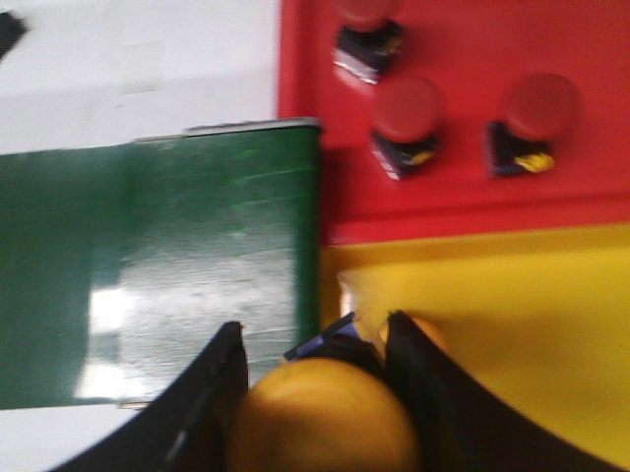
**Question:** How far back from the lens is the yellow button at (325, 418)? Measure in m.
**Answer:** 0.086 metres.

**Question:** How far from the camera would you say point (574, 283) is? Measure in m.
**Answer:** 0.306 metres.

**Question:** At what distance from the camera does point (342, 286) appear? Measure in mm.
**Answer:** 324 millimetres.

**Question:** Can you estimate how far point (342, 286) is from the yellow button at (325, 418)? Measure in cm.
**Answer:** 23.8 centimetres.

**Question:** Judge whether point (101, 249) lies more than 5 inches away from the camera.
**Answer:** Yes.

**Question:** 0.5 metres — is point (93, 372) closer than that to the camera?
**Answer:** Yes.

